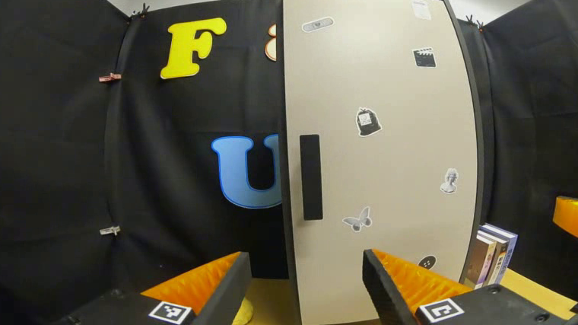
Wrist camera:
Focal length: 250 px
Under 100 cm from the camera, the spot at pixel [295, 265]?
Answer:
yes
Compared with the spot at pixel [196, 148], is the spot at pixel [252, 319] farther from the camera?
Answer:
no
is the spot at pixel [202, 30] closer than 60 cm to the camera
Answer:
no
